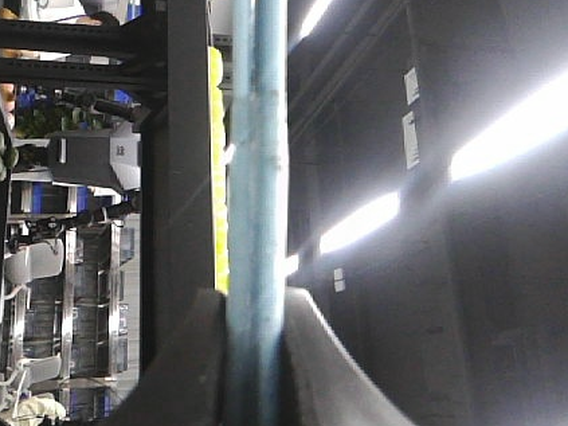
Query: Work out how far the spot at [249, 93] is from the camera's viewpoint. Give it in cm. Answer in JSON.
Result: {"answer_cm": 12.4}
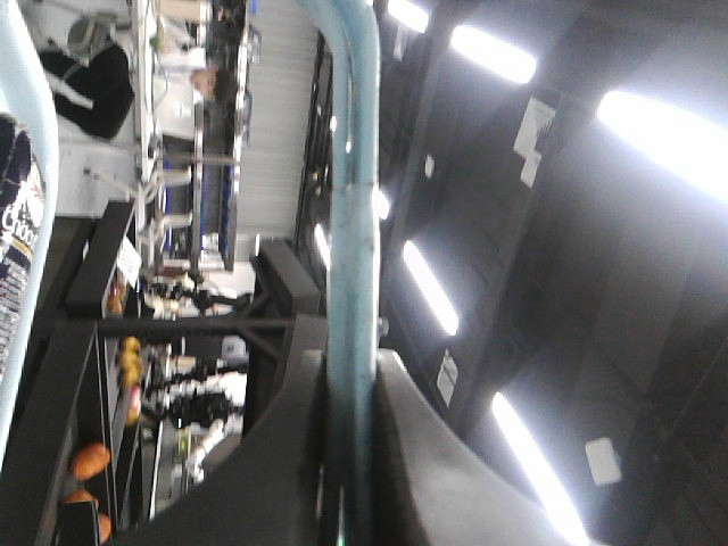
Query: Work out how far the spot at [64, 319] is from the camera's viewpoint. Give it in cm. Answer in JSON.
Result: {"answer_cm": 163.1}
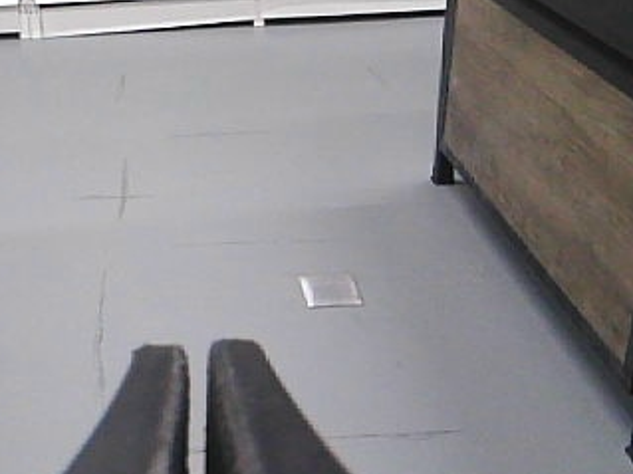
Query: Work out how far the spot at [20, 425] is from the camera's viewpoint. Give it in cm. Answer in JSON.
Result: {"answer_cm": 163.2}
